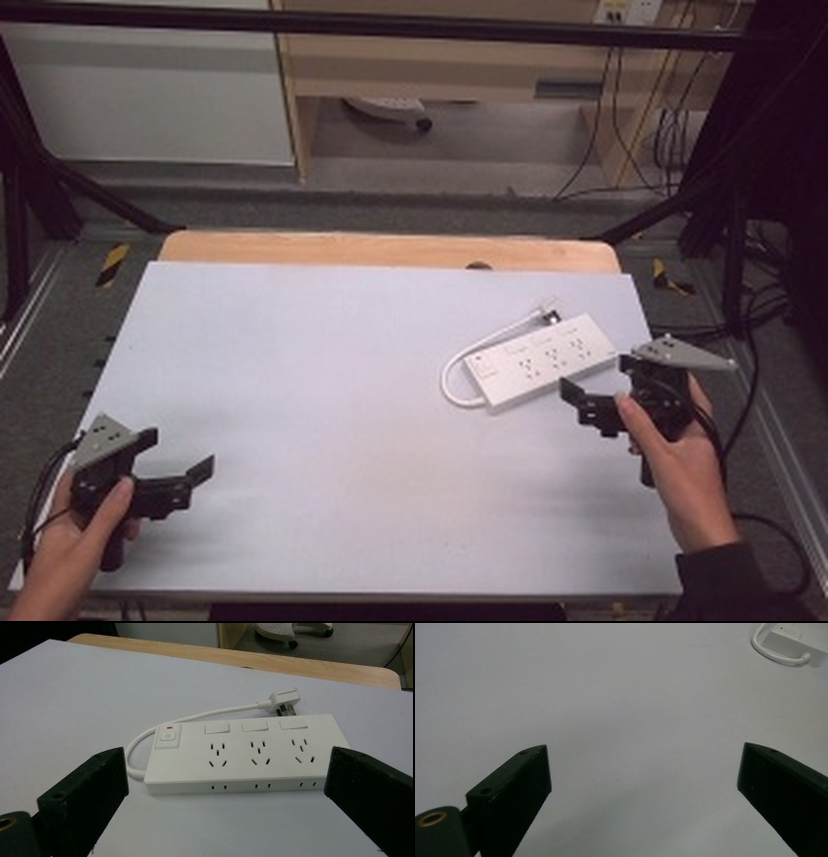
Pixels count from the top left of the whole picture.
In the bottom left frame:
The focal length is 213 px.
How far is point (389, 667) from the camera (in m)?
1.361
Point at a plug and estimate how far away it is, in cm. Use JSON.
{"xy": [284, 700], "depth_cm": 26.4}
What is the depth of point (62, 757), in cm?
28.2
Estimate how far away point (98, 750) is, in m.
0.283
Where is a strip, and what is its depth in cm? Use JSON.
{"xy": [243, 755], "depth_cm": 22.2}
